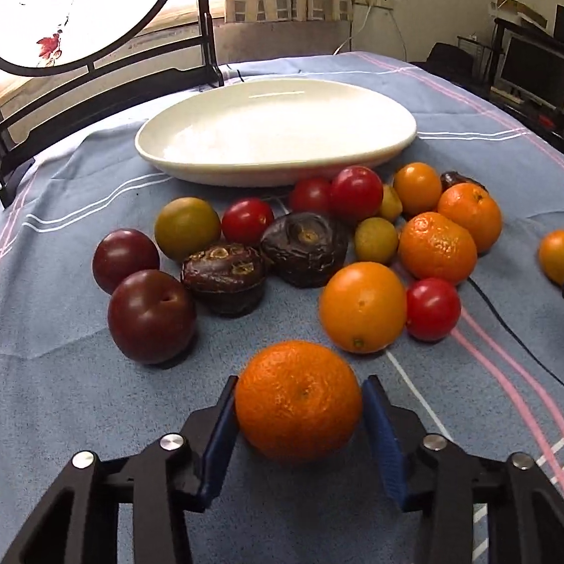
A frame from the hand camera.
1. When the white plate at (263,132) is moved to the large smooth orange at (363,301), does it go right or left in the photo?
right
2. Is the width of the large smooth orange at (363,301) shorter than 60 mm?
yes
3. In the image, should the white plate at (263,132) move up or down to reach the large smooth orange at (363,301)?
down
4. Compared with the white plate at (263,132), is the large smooth orange at (363,301) closer to the camera or farther from it?
closer
